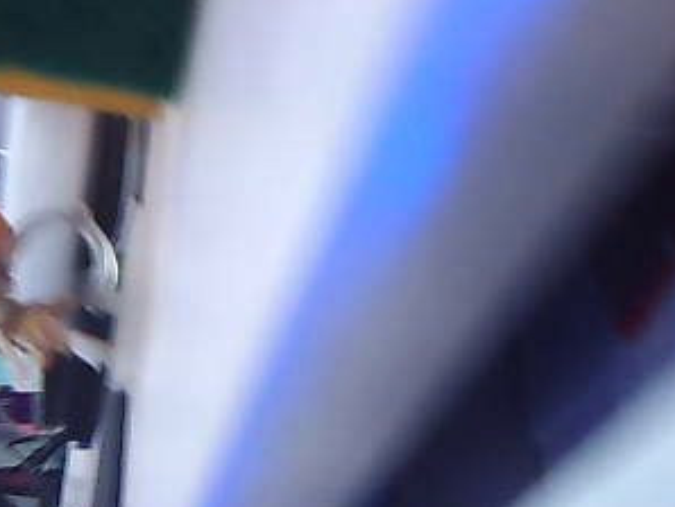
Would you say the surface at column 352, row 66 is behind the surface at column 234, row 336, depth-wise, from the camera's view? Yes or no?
No
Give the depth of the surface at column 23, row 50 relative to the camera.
27.1 centimetres
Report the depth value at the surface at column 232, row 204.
14.8 centimetres
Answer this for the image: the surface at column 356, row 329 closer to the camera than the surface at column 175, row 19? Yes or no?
Yes
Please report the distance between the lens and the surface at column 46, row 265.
51.0 centimetres
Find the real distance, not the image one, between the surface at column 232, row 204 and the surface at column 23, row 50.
14.5 centimetres
